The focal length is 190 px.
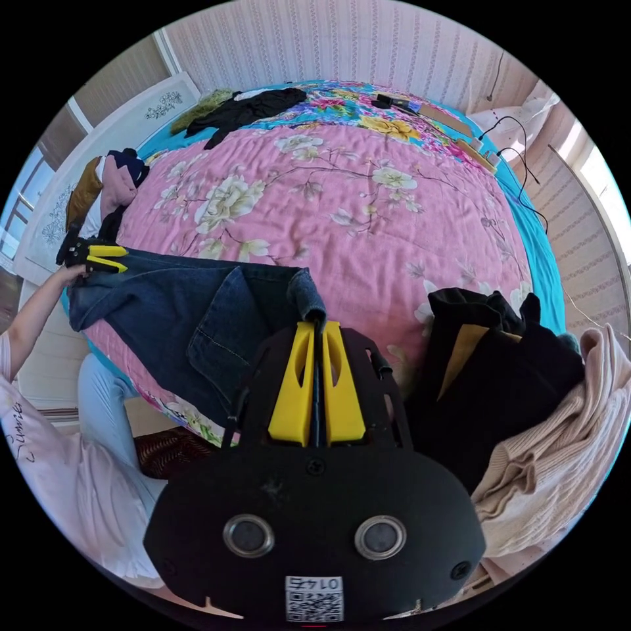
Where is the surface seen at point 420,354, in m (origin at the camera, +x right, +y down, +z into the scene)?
(0.146, 0.044, 0.235)

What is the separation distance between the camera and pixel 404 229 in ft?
0.912

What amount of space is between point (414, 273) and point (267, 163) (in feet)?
1.339

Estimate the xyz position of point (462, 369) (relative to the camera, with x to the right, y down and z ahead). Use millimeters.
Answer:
(131, 41, 134)

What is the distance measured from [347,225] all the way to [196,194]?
1.320ft

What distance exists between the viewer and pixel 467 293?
187 mm

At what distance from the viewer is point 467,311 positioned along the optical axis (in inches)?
5.90

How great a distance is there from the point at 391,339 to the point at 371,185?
30.1 cm

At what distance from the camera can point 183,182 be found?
36.1cm

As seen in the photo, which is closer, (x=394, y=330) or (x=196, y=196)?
(x=394, y=330)

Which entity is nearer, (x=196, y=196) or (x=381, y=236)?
(x=381, y=236)

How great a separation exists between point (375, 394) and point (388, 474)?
34mm

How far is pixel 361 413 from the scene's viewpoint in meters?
0.065

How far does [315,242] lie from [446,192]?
0.335 metres

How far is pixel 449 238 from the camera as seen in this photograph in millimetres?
272

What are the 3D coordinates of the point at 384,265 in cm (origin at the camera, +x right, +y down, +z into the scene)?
(10.4, -8.8, 26.5)

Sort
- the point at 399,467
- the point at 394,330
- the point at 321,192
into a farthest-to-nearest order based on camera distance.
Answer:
the point at 321,192
the point at 394,330
the point at 399,467

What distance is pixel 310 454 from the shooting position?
0.048 m

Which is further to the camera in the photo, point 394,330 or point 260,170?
point 260,170

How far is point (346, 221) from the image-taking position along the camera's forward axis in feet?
0.940

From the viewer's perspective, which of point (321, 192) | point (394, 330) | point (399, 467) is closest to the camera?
point (399, 467)

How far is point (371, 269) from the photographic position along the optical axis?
0.264 metres

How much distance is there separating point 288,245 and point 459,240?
323 mm
